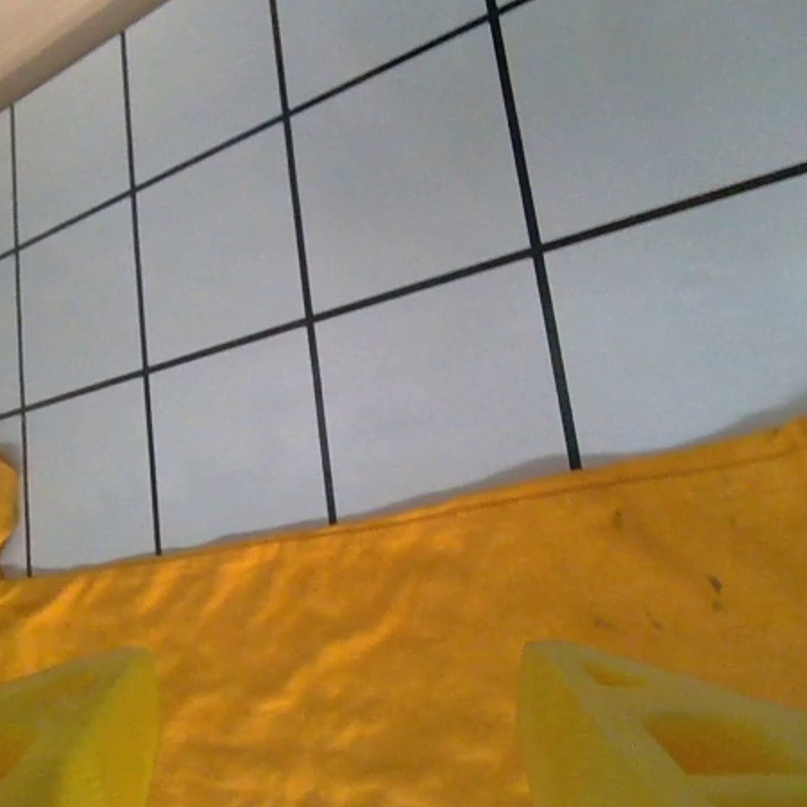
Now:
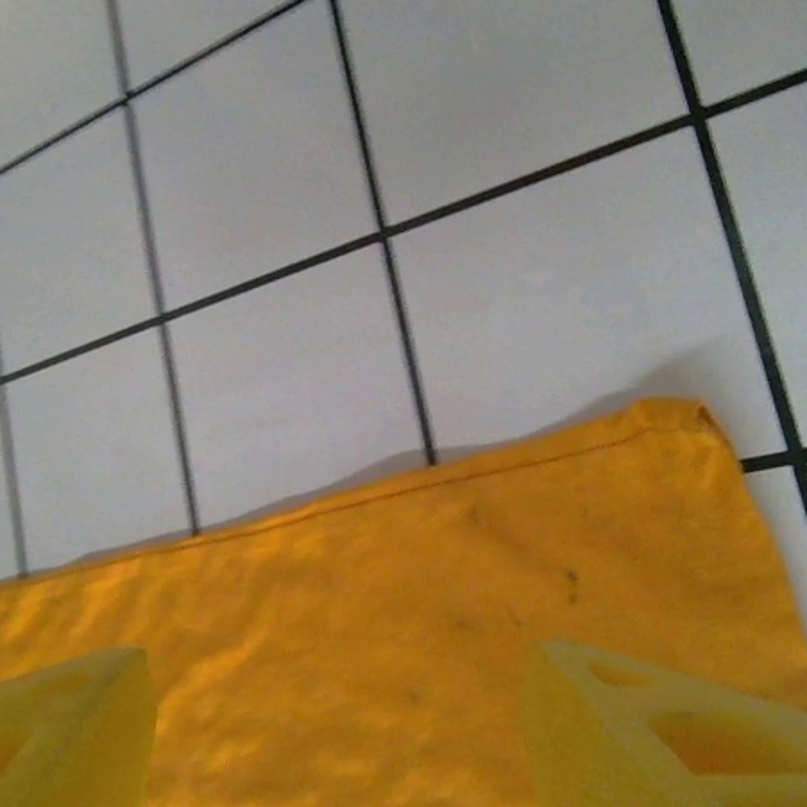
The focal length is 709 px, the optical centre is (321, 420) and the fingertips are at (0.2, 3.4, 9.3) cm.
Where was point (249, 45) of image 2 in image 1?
[409, 70]
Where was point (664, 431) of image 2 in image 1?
out of view
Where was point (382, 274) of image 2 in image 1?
[532, 287]
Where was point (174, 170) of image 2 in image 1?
[329, 183]
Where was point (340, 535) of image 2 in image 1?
[480, 532]
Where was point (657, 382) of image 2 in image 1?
out of view
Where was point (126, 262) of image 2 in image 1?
[275, 266]
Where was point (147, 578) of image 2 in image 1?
[283, 562]
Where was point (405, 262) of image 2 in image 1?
[556, 276]
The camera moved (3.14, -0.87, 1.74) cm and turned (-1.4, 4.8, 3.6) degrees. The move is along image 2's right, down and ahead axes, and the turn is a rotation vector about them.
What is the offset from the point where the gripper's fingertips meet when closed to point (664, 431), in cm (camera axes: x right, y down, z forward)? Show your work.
In image 1: out of view, so can't triangulate
Depth ≈ 19.9 cm
Right of the camera = (x − centre x) × depth ÷ focal length = (664 − 321) × 19.9 ÷ 709 = 9.6 cm
Down from the camera = (y − centre y) × depth ÷ focal length = (431 − 420) × 19.9 ÷ 709 = 0.3 cm
Offset = (right, down, depth) − fingertips = (9.6, 0.3, 19.9) − (0.2, 3.4, 9.3) = (9.4, -3.1, 10.6) cm
Is that point where the fingertips would close? no
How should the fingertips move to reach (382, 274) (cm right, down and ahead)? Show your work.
In image 1: (532, 287)
Lens distortion: small
Corrected for the turn = (532, 287) rotated by (1.4, -4.8, -3.6) degrees = (461, 261)
Disparity in x = 461 − 382 = 79 px
Pixels from centre = 461 − 321 = 140 px
Depth = (focal length × move right − pixels from centre × move ahead) ÷ disparity = (709 × 3.14 − 140 × 1.74) ÷ 79 = (2226.26 − 243.6) ÷ 79 = 1982.66 ÷ 79 = 25.1 cm
Right of the camera = (x − centre x) × depth ÷ focal length = (382 − 321) × 25.1 ÷ 709 = 2.2 cm
Down from the camera = (y − centre y) × depth ÷ focal length = (274 − 420) × 25.1 ÷ 709 = -5.2 cm
Offset = (right, down, depth) − fingertips = (2.2, -5.2, 25.1) − (0.2, 3.4, 9.3) = (2.0, -8.6, 15.8) cm
Is that point where the fingertips would close? no
